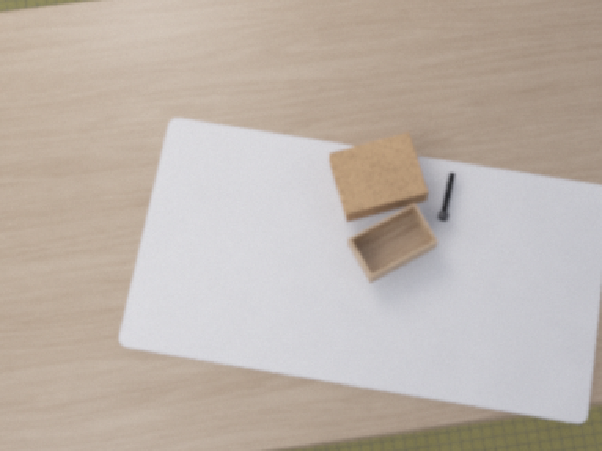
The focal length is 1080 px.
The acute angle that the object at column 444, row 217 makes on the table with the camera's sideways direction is 77 degrees.
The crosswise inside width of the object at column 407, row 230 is 44 mm.
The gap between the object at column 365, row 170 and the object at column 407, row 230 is 6 mm.
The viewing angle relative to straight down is 18 degrees.
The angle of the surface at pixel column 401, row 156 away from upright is 90 degrees.
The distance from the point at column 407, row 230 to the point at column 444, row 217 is 42 mm.
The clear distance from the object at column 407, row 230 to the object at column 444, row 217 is 17 mm.
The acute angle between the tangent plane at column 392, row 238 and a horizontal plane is 0 degrees.
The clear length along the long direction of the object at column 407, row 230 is 77 mm.
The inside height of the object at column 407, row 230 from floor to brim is 24 mm.
